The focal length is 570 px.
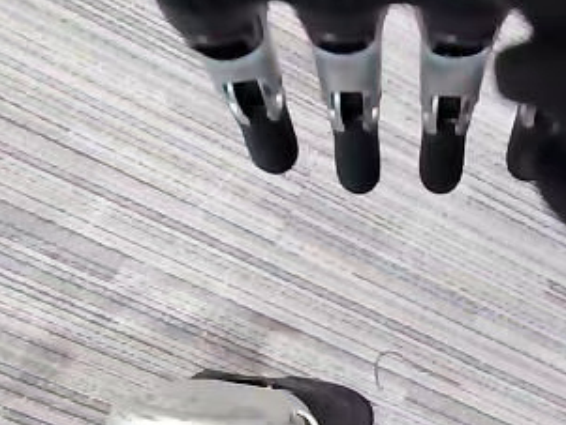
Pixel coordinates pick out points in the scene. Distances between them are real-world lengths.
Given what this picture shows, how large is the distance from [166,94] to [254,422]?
17.27 inches

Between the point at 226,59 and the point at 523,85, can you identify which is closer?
the point at 523,85

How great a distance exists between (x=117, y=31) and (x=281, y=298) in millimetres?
311

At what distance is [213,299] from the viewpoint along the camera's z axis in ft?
1.90

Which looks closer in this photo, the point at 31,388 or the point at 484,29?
the point at 484,29

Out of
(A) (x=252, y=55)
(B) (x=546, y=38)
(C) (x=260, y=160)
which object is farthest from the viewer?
(C) (x=260, y=160)

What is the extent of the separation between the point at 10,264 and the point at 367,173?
18.46 inches

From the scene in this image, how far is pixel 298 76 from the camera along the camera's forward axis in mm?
663

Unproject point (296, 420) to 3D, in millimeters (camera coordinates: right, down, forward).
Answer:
(5, 111, 301)

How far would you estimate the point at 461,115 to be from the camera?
0.17m

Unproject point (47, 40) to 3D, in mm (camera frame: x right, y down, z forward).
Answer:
(-215, -157, 657)

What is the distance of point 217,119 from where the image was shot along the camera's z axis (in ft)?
2.10

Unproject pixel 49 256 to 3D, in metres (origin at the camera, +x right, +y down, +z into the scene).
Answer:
(-0.206, 0.045, 0.588)

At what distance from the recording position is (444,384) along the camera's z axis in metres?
0.55

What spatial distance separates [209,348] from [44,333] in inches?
5.52

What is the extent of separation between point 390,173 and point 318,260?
0.13m

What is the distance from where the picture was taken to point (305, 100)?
0.65 meters

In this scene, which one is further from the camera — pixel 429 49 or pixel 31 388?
pixel 31 388

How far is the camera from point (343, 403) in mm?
522

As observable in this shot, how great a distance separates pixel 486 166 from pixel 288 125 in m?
0.51

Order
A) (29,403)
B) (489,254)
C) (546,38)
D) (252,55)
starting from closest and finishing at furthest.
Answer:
(546,38), (252,55), (29,403), (489,254)

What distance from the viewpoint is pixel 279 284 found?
1.921ft

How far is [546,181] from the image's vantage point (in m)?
0.07
